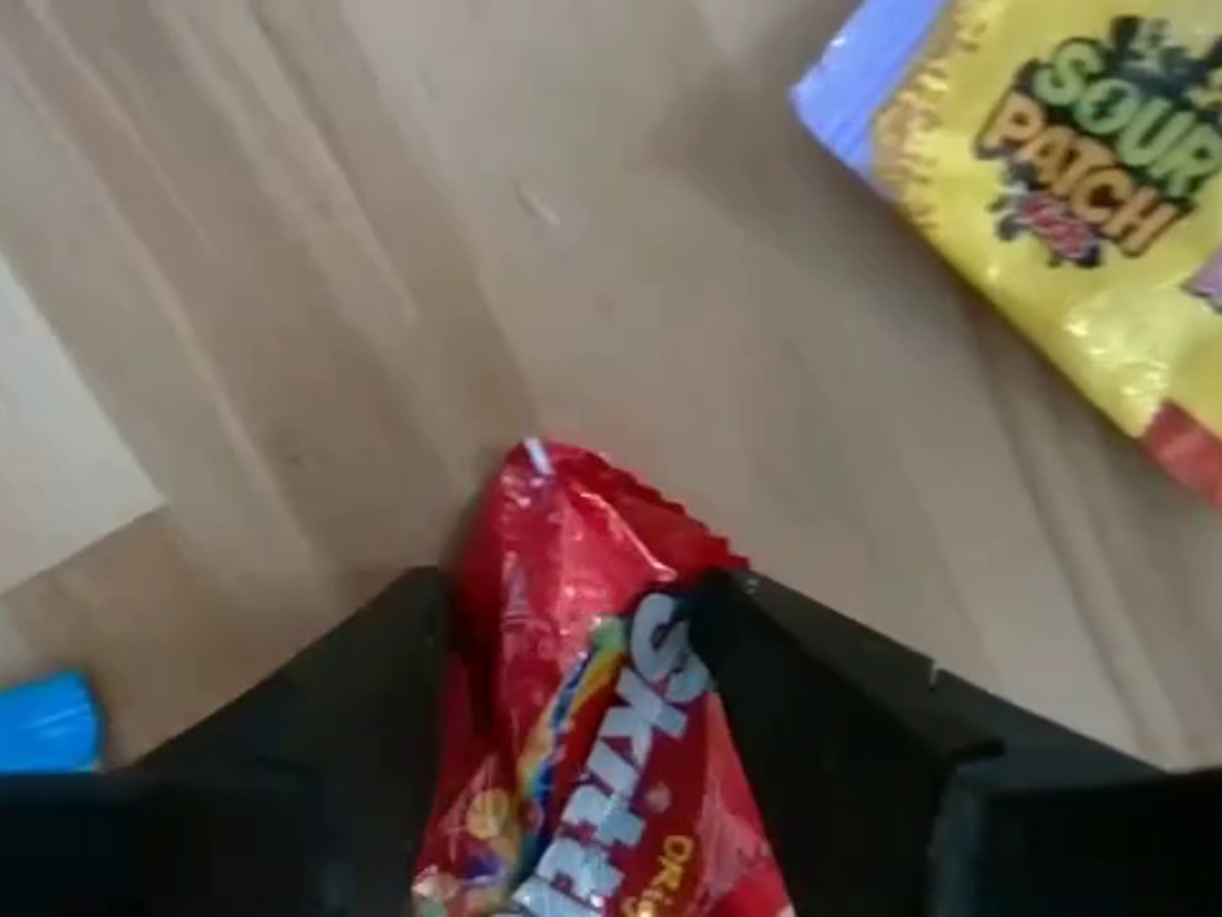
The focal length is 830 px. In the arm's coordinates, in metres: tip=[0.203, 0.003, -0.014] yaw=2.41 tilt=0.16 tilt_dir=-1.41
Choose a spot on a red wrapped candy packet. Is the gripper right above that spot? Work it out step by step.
Red wrapped candy packet: pixel (589, 727)
Where the gripper would land: (596, 599)
Offset right in the picture ≈ 0.000 m
Offset up in the picture ≈ -0.008 m
Picture right, in the arm's axes = (cos(yaw), sin(yaw)) = (cos(2.41), sin(2.41)) = (-0.744, 0.668)
Picture up, in the arm's axes = (-sin(yaw), cos(yaw)) = (-0.668, -0.744)
Move = offset right × picture right + offset up × picture up = 0.000 × (-0.744, 0.668) + (-0.008) × (-0.668, -0.744) = (0.005, 0.006) m
Target = tip + move = (0.203, 0.003) + (0.005, 0.006) = (0.208, 0.009) m
Length of the move = √(0.005² + 0.006²) = 0.008 m
Lined up (within 0.02 m)? 0.008 < 0.02, so yes
